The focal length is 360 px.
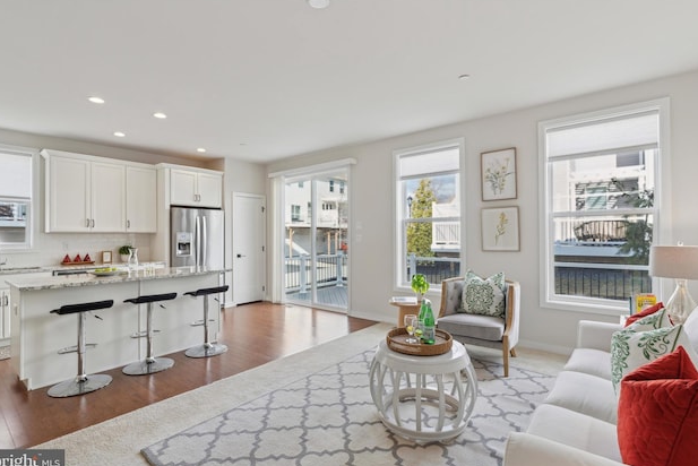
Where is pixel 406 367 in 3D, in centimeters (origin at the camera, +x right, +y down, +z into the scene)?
(34, 80, 214)

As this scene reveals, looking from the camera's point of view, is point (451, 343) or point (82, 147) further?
point (82, 147)

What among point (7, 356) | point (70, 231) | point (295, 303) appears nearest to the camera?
point (7, 356)

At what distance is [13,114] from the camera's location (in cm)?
400

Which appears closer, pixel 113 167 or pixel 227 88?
pixel 227 88

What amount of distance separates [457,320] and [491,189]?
168 cm

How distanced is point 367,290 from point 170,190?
11.3ft

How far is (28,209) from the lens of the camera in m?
4.72

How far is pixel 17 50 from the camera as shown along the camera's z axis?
2.64 meters

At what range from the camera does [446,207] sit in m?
4.77

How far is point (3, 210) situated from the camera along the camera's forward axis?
4564mm

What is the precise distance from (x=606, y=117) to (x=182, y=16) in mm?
3813

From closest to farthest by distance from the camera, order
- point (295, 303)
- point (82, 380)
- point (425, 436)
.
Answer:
point (425, 436)
point (82, 380)
point (295, 303)

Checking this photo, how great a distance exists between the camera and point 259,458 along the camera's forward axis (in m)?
2.02

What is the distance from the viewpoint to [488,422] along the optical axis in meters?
2.37

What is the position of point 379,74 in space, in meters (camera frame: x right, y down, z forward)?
(0.26, -1.38, 3.12)

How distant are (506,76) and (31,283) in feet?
14.6

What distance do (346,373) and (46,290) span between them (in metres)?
2.64

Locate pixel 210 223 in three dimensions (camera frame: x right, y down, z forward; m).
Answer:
(-2.31, -0.16, 6.03)

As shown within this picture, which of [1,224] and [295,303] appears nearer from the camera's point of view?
[1,224]

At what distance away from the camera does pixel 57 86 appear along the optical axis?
3.28m

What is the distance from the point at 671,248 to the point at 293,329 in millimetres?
3945

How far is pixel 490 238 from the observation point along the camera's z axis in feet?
13.9
